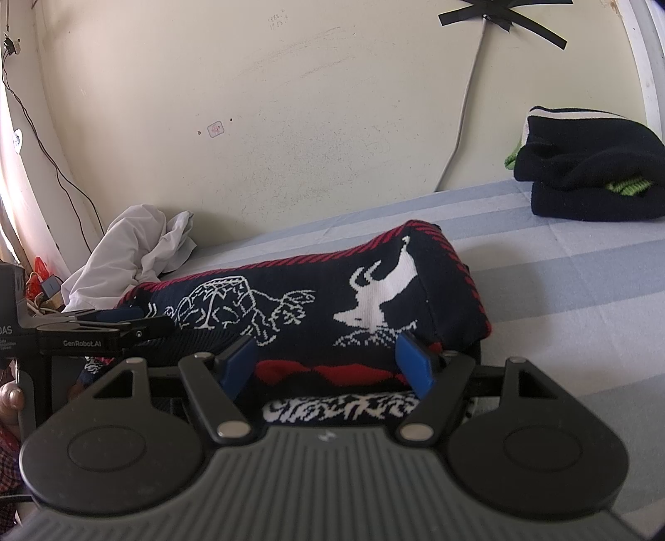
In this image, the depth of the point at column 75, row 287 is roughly 426 millimeters.
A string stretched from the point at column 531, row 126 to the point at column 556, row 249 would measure 209 millimeters.
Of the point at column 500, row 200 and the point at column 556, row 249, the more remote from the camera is the point at column 500, row 200.
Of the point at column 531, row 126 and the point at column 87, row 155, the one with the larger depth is the point at column 87, row 155.
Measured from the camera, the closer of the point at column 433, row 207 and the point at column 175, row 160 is the point at column 433, row 207.
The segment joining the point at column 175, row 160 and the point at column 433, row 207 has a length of 499 millimeters.
